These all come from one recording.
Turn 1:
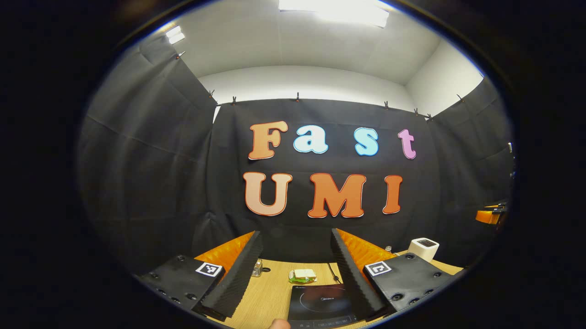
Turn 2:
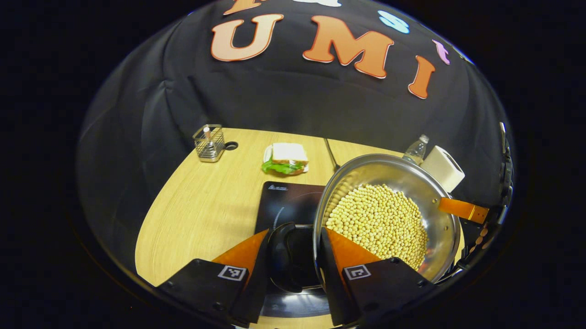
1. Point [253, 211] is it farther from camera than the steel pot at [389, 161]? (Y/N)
Y
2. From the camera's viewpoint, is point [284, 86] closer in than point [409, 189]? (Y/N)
N
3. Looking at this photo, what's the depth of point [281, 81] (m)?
0.440 m
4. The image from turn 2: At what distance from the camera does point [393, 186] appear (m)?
0.219 m
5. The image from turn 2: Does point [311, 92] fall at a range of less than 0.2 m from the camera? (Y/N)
N
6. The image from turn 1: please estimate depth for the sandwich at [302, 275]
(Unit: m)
0.518 m
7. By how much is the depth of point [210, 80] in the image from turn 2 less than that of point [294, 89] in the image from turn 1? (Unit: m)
1.211 m
